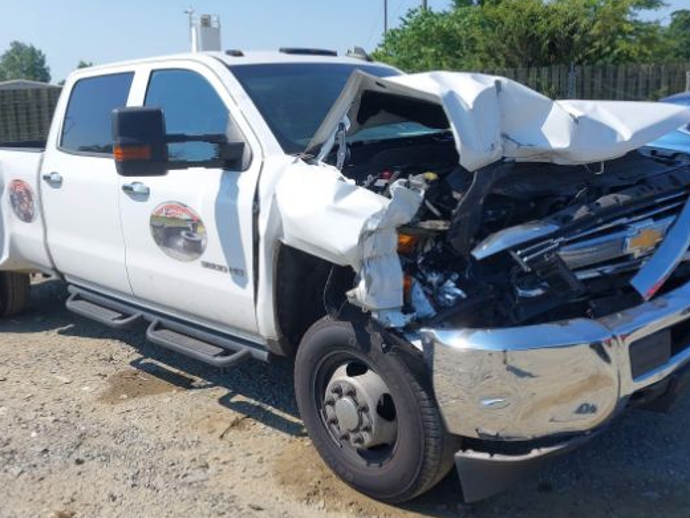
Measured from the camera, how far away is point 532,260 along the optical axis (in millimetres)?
3138

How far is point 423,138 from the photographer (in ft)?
14.1

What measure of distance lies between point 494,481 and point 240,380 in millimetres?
2404

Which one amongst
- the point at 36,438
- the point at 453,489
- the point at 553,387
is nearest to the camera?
the point at 553,387

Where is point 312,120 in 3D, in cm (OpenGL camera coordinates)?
(-18, 75, -437)

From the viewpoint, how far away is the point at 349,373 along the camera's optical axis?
365 cm

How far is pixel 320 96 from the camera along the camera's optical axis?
459cm

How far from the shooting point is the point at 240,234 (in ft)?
13.1

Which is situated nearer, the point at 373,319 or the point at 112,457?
the point at 373,319

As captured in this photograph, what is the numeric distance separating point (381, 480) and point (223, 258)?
1401 mm

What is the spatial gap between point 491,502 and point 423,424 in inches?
26.5

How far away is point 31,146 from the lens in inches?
268

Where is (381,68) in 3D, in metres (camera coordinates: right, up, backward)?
(0.24, 1.26, -5.34)

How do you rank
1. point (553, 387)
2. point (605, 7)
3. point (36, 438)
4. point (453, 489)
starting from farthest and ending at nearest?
1. point (605, 7)
2. point (36, 438)
3. point (453, 489)
4. point (553, 387)

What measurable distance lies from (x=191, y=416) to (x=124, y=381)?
2.84ft

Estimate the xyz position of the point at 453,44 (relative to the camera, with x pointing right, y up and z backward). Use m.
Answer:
(3.27, 6.48, -24.35)

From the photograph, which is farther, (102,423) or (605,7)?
(605,7)

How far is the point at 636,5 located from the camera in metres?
26.7

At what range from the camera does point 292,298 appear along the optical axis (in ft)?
12.9

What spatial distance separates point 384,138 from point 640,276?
1615 millimetres

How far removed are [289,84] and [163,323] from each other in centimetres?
159

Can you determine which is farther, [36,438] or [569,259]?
[36,438]

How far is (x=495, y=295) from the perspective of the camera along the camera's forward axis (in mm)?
3236
